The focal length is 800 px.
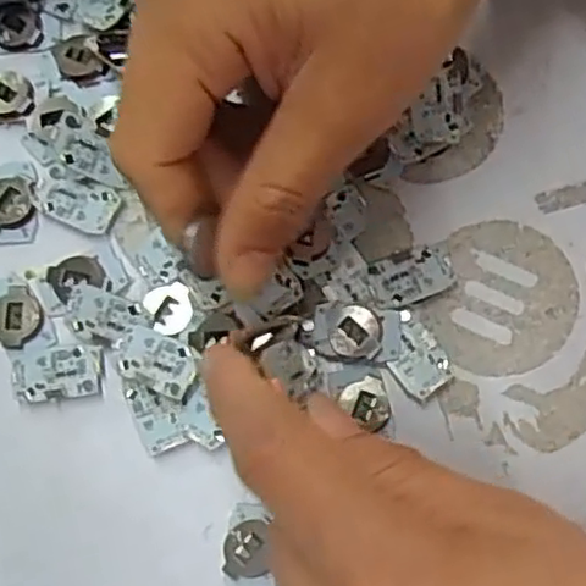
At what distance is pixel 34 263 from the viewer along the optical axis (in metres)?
0.296

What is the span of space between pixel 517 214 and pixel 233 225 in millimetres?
112

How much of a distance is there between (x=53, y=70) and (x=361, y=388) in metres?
0.165

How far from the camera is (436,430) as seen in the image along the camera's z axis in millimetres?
262

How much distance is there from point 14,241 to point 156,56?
12.7 cm

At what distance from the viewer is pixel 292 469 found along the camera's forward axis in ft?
0.549

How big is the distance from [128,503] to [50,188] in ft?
0.378

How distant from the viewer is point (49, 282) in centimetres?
28.9

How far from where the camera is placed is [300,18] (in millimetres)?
193

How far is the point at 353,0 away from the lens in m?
0.194

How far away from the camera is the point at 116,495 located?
0.271 meters

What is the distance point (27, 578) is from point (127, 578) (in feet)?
0.109

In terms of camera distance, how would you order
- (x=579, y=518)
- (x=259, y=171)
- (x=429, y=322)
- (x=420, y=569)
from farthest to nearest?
(x=429, y=322), (x=579, y=518), (x=259, y=171), (x=420, y=569)

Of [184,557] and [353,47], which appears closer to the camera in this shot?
[353,47]

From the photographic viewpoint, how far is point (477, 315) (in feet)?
0.888

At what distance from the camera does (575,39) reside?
0.293 meters

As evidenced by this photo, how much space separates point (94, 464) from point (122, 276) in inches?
2.59

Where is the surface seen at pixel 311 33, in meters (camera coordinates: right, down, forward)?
(0.005, -0.061, 0.196)

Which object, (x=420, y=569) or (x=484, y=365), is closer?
(x=420, y=569)

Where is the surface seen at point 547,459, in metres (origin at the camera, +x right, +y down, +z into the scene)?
(0.085, 0.055, 0.254)

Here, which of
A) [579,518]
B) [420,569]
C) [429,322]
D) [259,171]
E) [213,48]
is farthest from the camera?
[429,322]

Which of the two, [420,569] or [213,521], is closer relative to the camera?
[420,569]

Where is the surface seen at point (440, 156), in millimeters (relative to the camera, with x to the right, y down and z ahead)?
(53, -48, 287)
